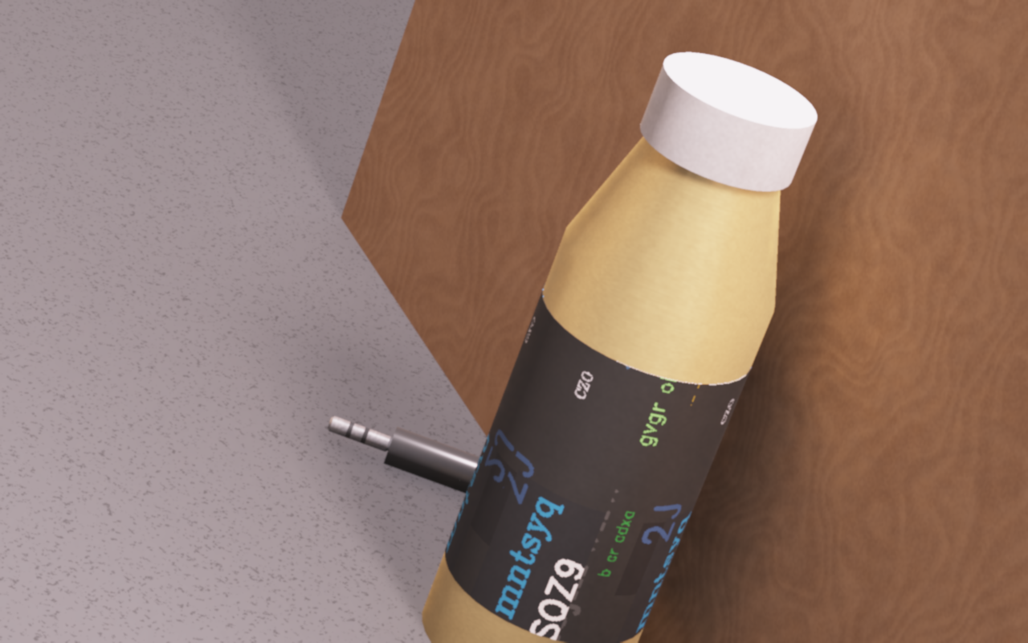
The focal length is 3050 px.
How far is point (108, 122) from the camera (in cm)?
77.6
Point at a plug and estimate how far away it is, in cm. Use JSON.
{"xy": [414, 454], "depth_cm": 65.6}
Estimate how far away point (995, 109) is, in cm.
53.5
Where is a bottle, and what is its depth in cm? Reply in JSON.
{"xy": [627, 370], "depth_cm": 56.3}
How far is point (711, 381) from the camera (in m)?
0.568
